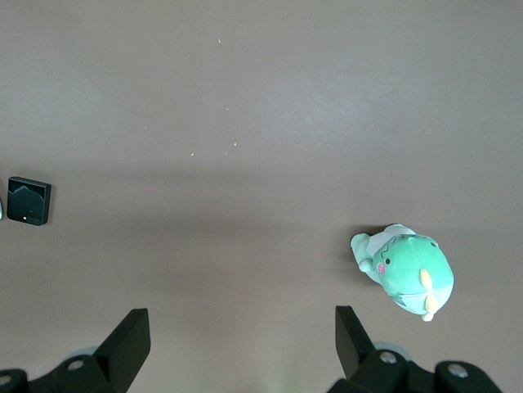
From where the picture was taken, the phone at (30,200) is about 23.5 in away.
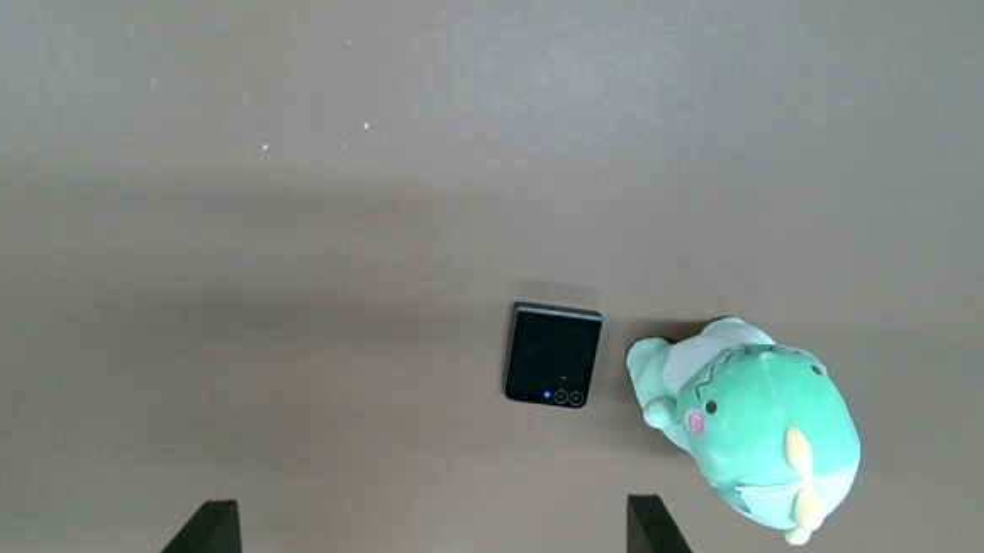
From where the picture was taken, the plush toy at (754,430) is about 15.0 in away.
